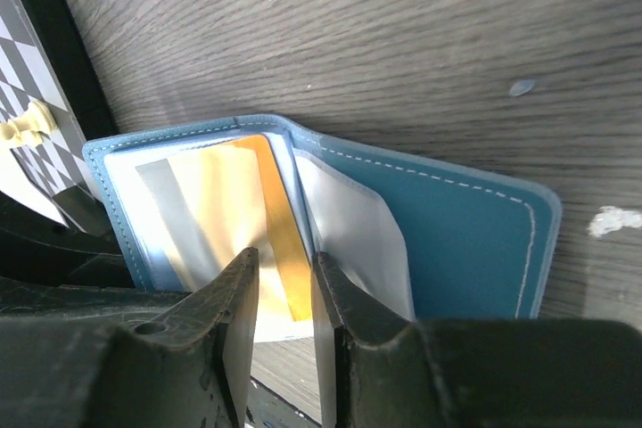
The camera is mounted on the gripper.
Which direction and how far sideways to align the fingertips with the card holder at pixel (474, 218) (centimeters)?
Right 5 centimeters

